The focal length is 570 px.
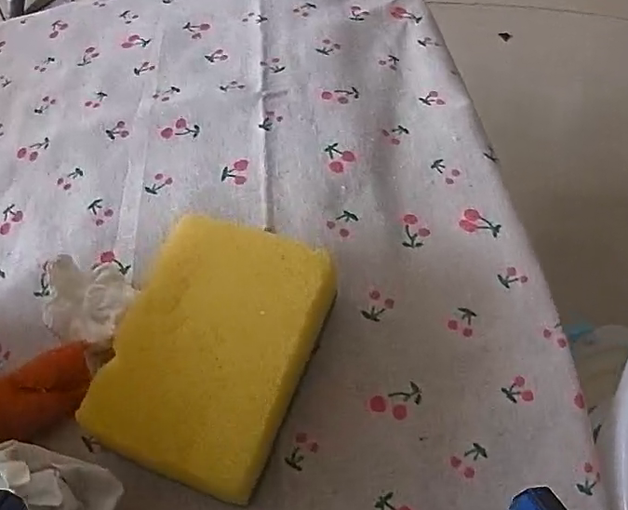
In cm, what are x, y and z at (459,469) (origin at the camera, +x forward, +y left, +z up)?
(18.5, -5.2, -7.3)

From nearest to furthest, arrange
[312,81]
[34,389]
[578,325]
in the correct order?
[34,389] < [312,81] < [578,325]

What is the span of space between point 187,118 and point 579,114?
0.621m

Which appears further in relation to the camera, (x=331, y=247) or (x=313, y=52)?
(x=313, y=52)

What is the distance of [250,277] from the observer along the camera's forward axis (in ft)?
0.615

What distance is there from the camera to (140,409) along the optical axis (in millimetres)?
168

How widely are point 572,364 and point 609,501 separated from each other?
0.182 ft

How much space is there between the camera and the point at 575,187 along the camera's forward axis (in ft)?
2.109

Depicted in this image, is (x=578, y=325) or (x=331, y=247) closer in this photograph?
(x=331, y=247)

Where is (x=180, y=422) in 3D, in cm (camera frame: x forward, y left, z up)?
(16.5, 4.0, -5.0)

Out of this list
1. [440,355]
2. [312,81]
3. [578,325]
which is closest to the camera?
[440,355]

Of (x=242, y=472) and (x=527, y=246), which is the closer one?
(x=242, y=472)

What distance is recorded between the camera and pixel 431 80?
0.288m

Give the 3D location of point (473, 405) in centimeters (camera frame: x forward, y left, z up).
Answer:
(19.7, -5.8, -5.3)

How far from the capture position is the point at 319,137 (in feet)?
0.850

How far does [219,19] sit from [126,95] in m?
0.074

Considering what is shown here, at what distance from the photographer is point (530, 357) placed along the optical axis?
20.7 centimetres

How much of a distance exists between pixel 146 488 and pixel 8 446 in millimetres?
53

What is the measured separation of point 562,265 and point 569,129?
0.216 meters

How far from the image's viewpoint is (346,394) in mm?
197

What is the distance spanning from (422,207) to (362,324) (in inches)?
2.53

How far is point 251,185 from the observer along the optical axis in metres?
0.247

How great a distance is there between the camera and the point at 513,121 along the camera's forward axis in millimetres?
698
